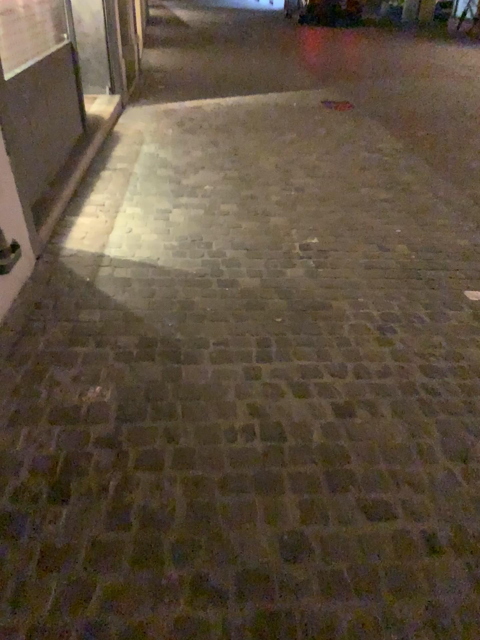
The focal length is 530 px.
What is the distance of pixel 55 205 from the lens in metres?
3.33

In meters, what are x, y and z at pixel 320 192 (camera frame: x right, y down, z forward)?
(0.59, -0.87, 3.86)

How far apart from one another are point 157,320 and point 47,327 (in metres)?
0.45

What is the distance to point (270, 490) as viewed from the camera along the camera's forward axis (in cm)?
156

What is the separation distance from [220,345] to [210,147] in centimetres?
299

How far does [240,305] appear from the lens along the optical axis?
245cm

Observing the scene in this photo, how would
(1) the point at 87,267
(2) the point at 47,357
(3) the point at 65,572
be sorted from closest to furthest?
(3) the point at 65,572
(2) the point at 47,357
(1) the point at 87,267

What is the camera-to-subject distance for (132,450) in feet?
5.47

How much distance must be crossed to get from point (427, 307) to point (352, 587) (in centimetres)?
153

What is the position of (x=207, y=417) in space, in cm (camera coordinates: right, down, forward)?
(-11, 36, 181)

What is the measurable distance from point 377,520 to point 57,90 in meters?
3.54

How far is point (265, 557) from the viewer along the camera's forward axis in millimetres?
1371

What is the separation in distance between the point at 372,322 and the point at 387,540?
3.67 ft

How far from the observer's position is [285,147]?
15.8ft

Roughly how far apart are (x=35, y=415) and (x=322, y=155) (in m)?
3.66

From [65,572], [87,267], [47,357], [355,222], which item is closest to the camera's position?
[65,572]

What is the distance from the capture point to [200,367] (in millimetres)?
2045

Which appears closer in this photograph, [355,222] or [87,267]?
[87,267]

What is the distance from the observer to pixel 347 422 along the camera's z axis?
182 cm

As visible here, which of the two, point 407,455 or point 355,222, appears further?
point 355,222

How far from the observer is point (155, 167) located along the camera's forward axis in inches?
163

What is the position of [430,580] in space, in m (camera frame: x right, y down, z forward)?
(0.48, 0.67, 1.35)

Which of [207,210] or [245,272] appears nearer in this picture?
[245,272]
